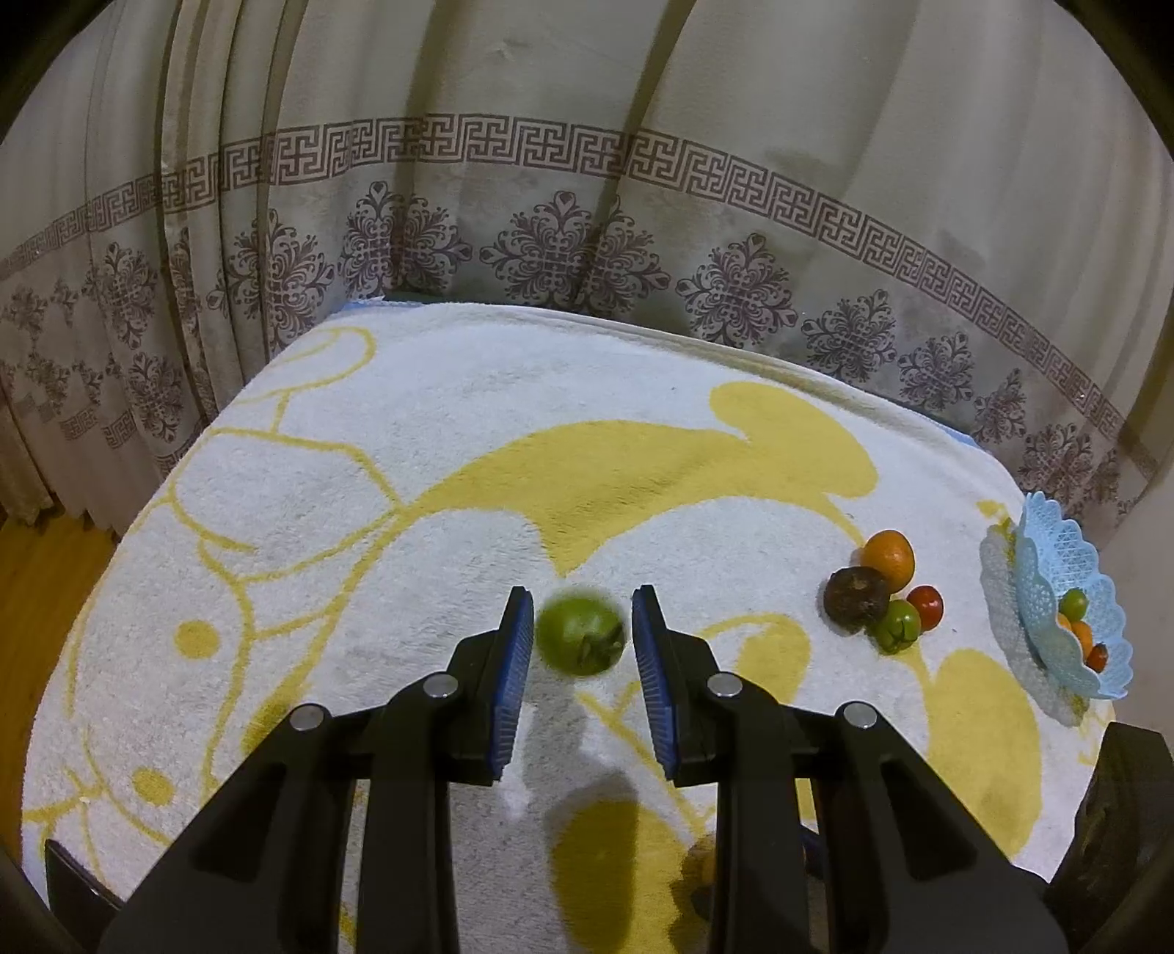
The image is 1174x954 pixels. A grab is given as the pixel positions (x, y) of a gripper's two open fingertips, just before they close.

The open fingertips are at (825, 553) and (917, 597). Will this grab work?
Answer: No

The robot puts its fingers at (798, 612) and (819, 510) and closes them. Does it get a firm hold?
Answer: No

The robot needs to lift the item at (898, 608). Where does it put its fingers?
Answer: [[852, 539], [909, 662]]

